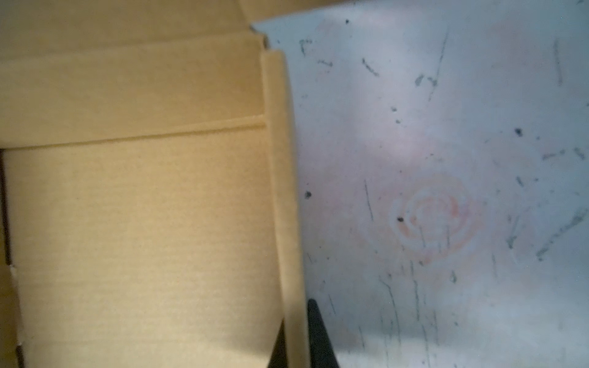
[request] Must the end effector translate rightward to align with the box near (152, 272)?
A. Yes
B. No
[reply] B. No
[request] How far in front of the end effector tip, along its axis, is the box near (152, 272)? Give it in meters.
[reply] 0.010 meters.
